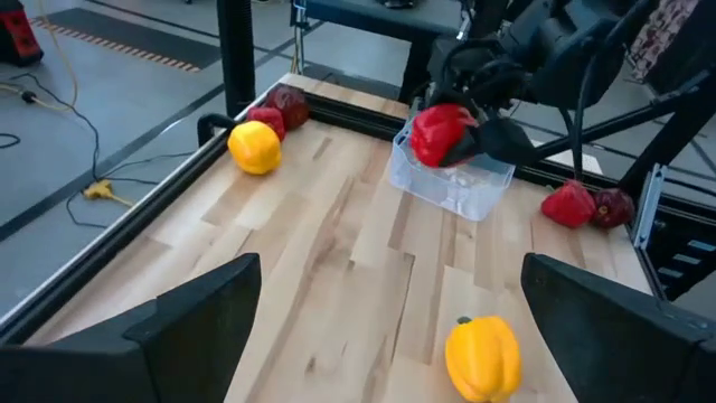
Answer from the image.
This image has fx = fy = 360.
Prompt: Which way, left or right, should the yellow pepper at [483, 363] be dragged across the image to reach the dark red apple at [615, 205]?
[A] left
[B] right
Response: B

Prompt: Along the camera's depth axis, is the yellow pepper at [483, 363] farther or closer than the dark red apple at [615, 205]?
[A] closer
[B] farther
Response: A

Prompt: Hey, can you tell me if the dark red apple at [615, 205] is wider than 13 cm?
[A] Yes
[B] No
Response: B

